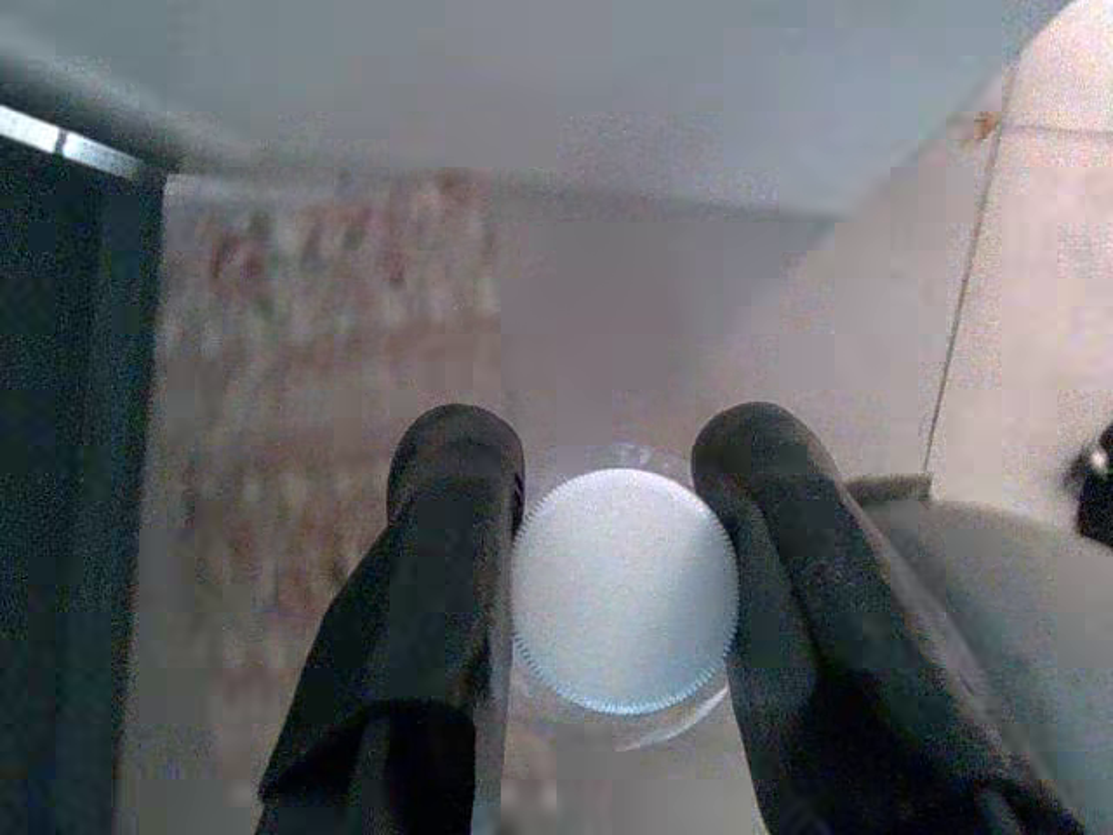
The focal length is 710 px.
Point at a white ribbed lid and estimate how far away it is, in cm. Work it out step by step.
Pixel: (623, 561)
Edges: (626, 470), (626, 714)
Size in pixels = 714 - 470 = 244 px
Physical size: about 2.8 cm
Depth = focal length * physical size / size in pixels = 710 * 2.8 / 244 = 8.1 cm
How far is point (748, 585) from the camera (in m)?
0.079
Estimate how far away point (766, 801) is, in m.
0.076
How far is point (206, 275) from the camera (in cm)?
71.2
